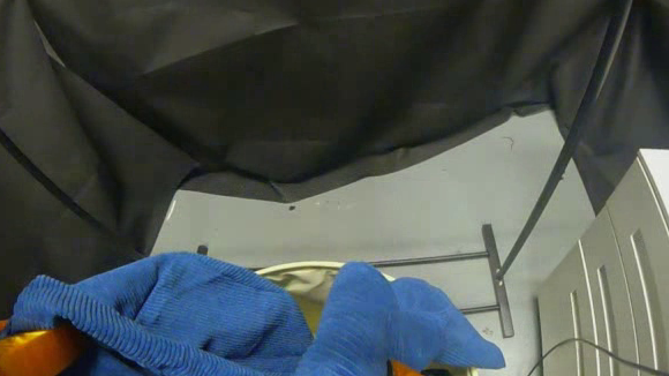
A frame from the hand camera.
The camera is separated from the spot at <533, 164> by 1020 mm.
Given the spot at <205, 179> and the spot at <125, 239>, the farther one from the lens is the spot at <205, 179>.
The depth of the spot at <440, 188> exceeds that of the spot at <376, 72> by 147 mm.
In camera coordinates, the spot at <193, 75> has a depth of 869 mm.
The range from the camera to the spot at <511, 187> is 985 mm.
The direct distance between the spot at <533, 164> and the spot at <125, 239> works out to 1276 mm.
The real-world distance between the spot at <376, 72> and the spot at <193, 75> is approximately 470 mm.
